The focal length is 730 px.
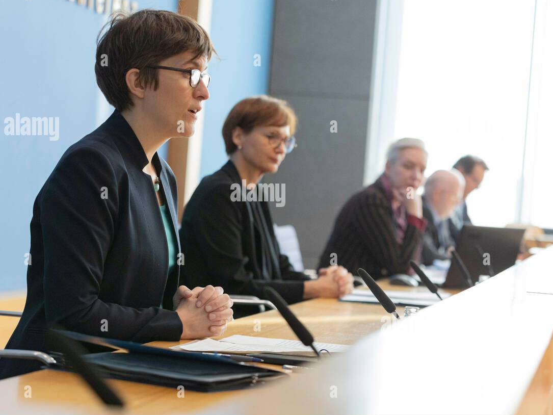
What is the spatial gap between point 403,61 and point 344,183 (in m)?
1.27

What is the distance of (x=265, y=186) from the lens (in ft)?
21.4

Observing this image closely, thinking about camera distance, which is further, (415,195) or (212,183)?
(415,195)

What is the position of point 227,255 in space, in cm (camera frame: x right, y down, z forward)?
(-17, 17, 256)

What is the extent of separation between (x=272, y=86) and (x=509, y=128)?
7.39ft

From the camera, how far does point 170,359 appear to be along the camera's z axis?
1218 mm

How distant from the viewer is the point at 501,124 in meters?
6.89

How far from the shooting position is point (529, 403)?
794mm

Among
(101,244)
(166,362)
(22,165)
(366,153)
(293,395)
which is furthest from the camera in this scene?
(366,153)

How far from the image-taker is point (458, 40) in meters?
6.79

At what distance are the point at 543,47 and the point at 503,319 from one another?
6.35 m

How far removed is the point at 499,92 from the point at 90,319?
6.05 metres

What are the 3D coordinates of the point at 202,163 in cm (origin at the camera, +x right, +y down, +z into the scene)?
(-57, -33, 559)

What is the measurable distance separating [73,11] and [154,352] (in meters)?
2.88

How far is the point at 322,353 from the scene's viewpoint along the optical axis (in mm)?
1507

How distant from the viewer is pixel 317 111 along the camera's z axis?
6845 mm

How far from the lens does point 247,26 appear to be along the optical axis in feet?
20.6

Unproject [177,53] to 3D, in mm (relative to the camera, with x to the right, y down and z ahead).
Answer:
(-245, -379, 1794)

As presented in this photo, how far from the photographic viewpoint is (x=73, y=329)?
1491 mm

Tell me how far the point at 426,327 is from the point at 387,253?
263 cm

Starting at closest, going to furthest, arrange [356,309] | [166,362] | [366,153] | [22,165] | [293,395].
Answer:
[293,395] → [166,362] → [356,309] → [22,165] → [366,153]

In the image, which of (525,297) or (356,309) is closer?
(525,297)

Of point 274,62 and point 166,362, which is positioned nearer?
point 166,362
